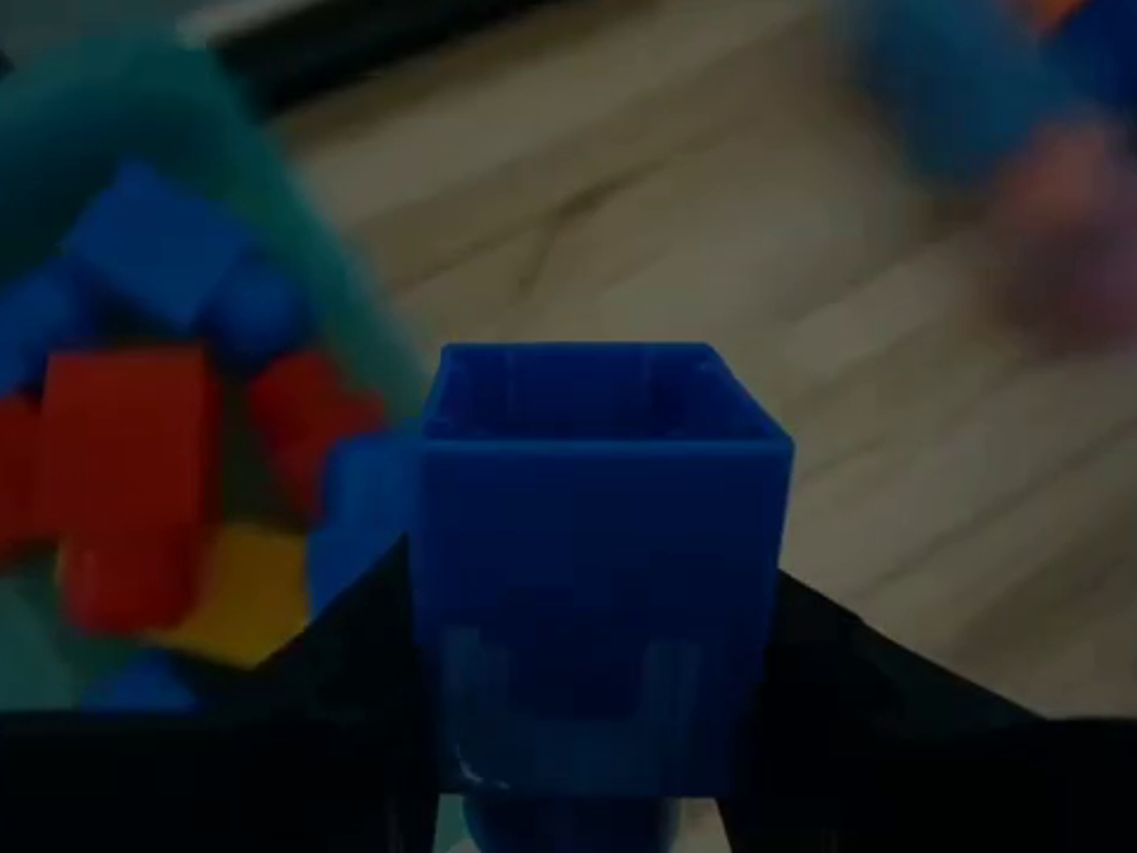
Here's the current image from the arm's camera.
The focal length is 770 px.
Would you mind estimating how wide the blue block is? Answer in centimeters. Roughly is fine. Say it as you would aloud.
Three centimetres
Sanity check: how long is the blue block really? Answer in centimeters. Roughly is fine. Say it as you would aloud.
Five centimetres
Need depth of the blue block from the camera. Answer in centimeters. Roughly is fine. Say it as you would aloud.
Seven centimetres
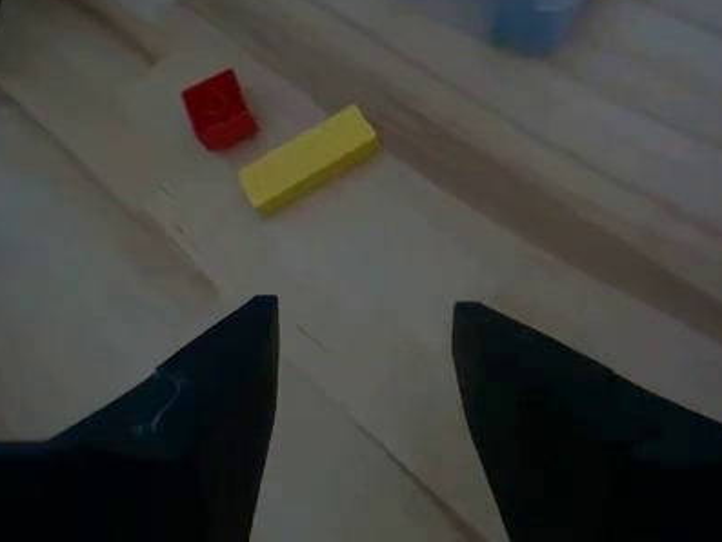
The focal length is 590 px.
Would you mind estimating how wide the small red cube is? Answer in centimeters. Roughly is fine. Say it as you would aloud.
Three centimetres
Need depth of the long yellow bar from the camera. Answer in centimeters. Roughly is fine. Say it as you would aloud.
Thirty centimetres
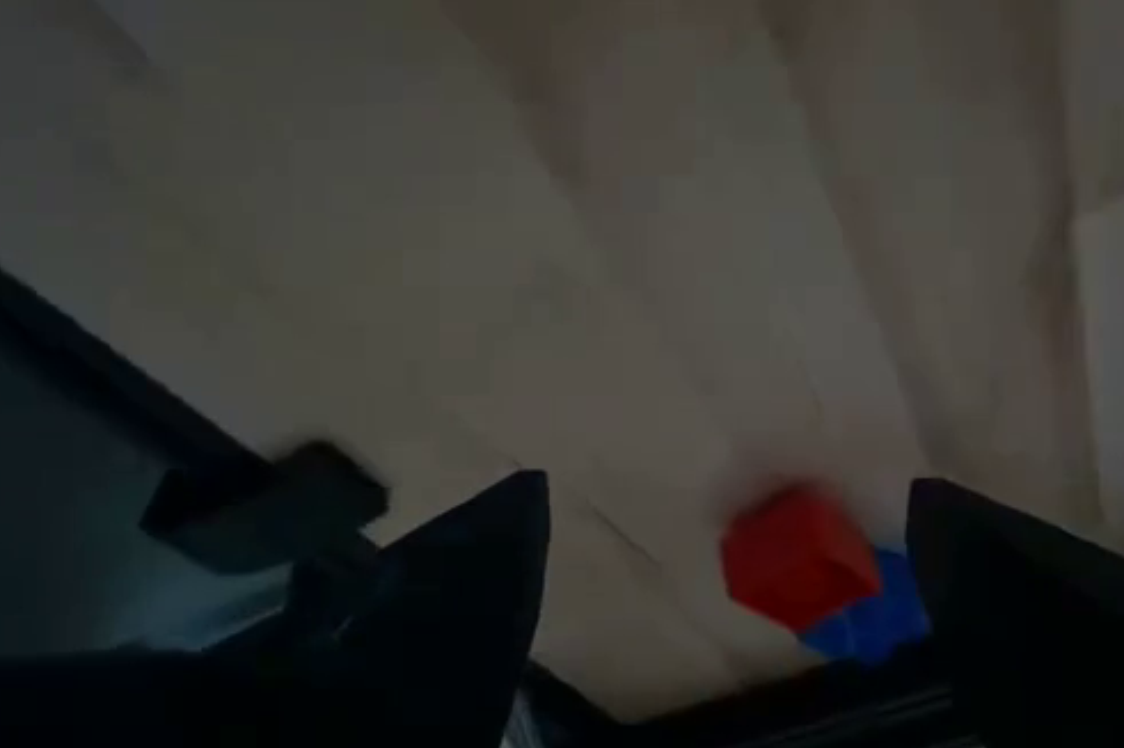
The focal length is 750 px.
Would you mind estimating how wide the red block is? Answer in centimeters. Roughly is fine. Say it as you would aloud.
Four centimetres
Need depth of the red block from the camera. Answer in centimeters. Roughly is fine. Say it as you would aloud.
Twenty centimetres
